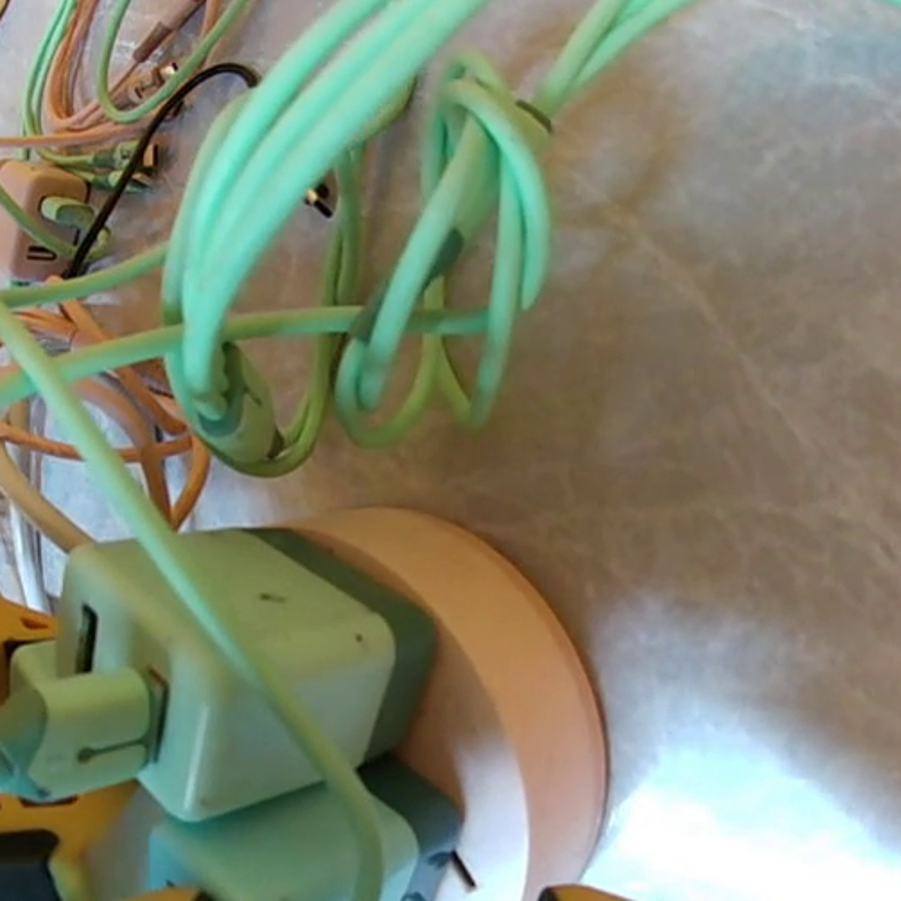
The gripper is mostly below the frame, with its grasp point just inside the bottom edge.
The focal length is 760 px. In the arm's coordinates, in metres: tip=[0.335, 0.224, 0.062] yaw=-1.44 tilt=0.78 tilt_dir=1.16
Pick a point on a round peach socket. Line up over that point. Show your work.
Round peach socket: at (510, 702)
Where the gripper would land: (514, 805)
Error right in the image: about -0.003 m
Error up in the image: about 0.017 m
Image right, in the arm's axes = (cos(yaw), sin(yaw)) = (cos(-1.44), sin(-1.44)) = (0.130, -0.991)
Image up, in the arm's axes = (-sin(yaw), cos(yaw)) = (0.991, 0.130)
Move = error right * image right + error up * image up = -0.003 * (0.130, -0.991) + 0.017 * (0.991, 0.130) = (0.016, 0.005) m
Target = tip + move = (0.335, 0.224) + (0.016, 0.005) = (0.351, 0.229) m
Length of the move = sqrt(0.016^2 + 0.005^2) = 0.017 m
Lined up already (within 0.02 m)? 0.017 < 0.02, so yes
